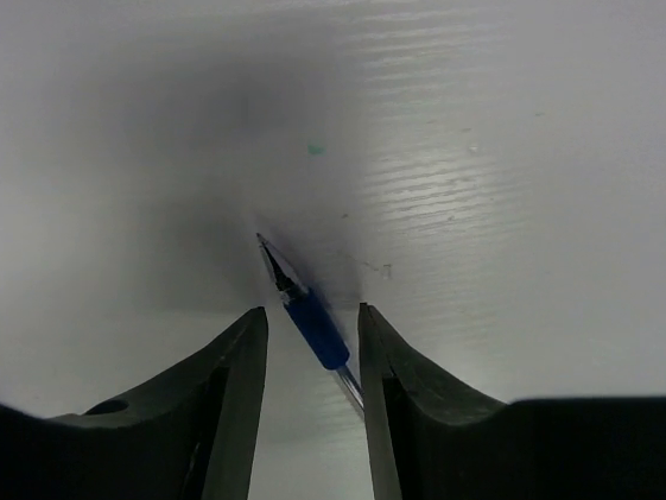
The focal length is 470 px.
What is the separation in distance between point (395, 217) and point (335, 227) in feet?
0.060

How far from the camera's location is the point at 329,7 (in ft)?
0.363

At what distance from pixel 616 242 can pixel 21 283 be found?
7.42 inches

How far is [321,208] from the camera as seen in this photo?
13.7 centimetres

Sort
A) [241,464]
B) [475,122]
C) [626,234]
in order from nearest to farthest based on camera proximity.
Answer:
[241,464], [475,122], [626,234]

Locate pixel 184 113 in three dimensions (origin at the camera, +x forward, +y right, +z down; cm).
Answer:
(12.0, -3.8, -3.5)

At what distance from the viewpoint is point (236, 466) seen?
0.101m

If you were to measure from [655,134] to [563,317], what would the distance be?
0.067m

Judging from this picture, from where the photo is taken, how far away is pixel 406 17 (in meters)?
0.113

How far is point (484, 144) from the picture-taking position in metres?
0.132

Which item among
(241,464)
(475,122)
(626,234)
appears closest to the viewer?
(241,464)

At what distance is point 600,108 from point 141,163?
0.126 metres

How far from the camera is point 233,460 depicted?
9.7 cm

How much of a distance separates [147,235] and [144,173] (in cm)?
1.9

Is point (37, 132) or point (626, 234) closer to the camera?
point (37, 132)

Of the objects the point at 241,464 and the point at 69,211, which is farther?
the point at 69,211

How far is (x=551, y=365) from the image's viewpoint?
180 millimetres

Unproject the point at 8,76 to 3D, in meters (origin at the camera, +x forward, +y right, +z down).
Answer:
(0.111, -0.078, -0.042)

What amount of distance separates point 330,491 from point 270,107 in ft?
0.559

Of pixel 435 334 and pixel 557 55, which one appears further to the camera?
pixel 435 334

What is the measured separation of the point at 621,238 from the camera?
15.2 cm

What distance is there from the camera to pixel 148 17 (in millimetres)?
108

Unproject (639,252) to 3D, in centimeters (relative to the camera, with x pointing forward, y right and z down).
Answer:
(15.6, 10.2, 0.1)
